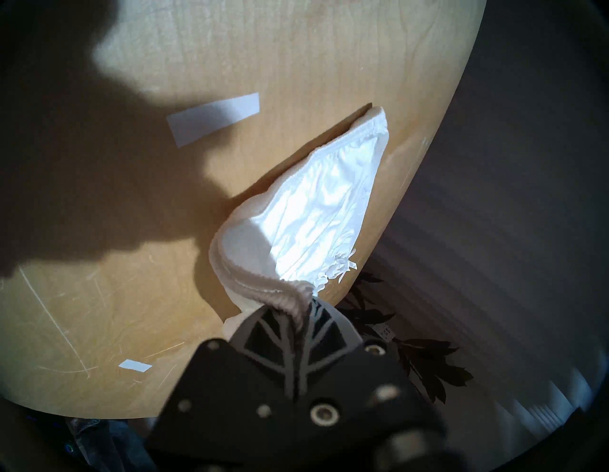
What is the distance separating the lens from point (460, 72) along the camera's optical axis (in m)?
0.244

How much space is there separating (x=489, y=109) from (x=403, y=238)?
27.54 inches

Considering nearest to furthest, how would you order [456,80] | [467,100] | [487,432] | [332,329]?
[332,329], [456,80], [467,100], [487,432]

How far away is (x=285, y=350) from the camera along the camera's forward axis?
0.078 m

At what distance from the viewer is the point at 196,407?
0.051 m

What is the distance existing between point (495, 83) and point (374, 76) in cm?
76.5

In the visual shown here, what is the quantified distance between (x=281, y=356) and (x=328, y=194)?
150 millimetres

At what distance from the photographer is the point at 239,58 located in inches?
3.40

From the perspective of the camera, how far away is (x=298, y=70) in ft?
0.357

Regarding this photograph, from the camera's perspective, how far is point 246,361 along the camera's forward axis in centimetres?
6.9

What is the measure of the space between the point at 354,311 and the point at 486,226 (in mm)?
832

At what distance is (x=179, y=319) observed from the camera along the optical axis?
183 millimetres

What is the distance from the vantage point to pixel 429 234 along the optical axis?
1.042 m

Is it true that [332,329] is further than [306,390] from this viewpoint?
Yes

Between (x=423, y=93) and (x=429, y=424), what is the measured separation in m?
0.275

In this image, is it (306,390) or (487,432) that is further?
(487,432)

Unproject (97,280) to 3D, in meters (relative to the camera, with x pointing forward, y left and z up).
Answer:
(0.105, 0.106, -0.024)

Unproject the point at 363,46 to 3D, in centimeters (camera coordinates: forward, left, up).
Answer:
(12.4, -3.7, 11.3)

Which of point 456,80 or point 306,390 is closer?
point 306,390

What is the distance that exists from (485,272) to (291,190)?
1.112 m

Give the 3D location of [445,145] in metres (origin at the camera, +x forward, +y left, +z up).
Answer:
(0.802, -0.537, 0.334)

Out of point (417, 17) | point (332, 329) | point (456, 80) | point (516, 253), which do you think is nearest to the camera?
point (332, 329)

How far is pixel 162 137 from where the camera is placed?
0.087 meters
